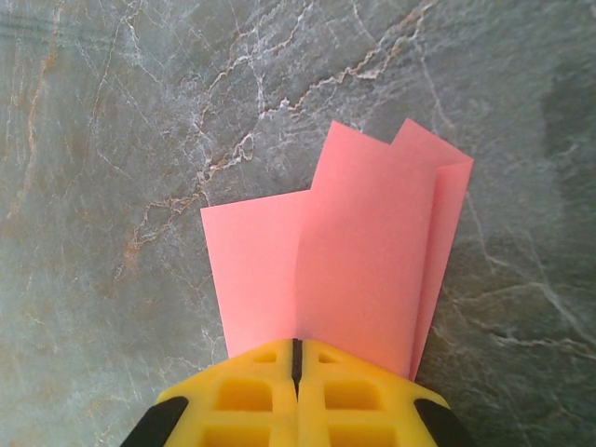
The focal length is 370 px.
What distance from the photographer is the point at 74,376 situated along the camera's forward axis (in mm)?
232

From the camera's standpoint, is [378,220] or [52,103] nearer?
[378,220]

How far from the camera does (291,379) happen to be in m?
0.070

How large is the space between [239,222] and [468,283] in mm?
61

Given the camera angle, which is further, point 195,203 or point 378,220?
point 195,203

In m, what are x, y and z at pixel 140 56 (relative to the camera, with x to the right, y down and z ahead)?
(-0.053, -0.054, 0.118)

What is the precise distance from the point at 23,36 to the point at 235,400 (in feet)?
0.686

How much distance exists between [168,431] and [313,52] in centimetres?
7.4

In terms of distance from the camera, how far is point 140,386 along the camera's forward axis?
0.546ft

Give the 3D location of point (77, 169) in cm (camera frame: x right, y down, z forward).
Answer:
(-10.4, -2.4, 16.7)

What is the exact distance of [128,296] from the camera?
0.157 metres

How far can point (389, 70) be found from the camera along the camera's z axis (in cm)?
6.7

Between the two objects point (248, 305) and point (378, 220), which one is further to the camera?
point (248, 305)

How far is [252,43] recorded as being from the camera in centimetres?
8.7

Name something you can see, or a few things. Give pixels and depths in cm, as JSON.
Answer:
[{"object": "folded layers", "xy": [372, 251], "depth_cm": 7.5}]

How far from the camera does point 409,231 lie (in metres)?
0.069

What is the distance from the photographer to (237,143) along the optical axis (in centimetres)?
9.6

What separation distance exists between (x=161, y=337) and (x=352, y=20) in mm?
131
